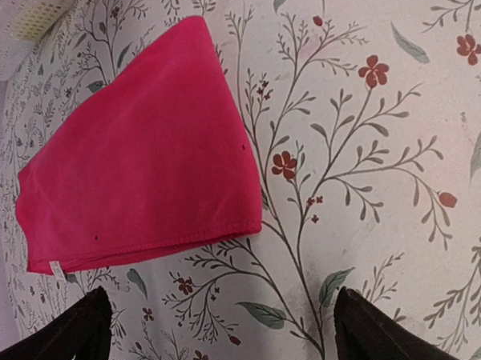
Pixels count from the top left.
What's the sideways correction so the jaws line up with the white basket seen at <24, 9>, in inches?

Left by 10.9 in.

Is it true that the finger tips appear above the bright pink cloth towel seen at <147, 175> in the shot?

No.

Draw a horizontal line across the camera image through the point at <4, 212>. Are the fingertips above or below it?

Below.

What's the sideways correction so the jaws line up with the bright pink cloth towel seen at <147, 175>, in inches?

Left by 2.0 in.

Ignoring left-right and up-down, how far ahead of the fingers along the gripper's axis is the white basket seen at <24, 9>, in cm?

27.3 cm.

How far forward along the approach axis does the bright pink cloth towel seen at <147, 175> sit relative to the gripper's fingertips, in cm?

9.9 cm.

